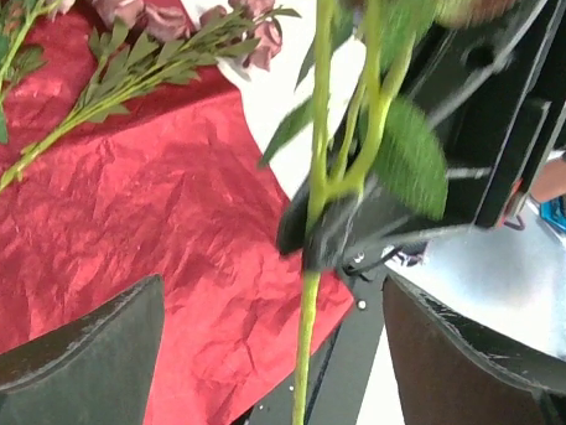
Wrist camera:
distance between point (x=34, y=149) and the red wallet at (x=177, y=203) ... red wallet not found
point (x=440, y=263)/point (x=57, y=232) farther from lens ... point (x=440, y=263)
depth to the unfolded paper at (x=125, y=210) ... 419 millimeters
point (x=68, y=255) depth from viewpoint ... 381 millimeters
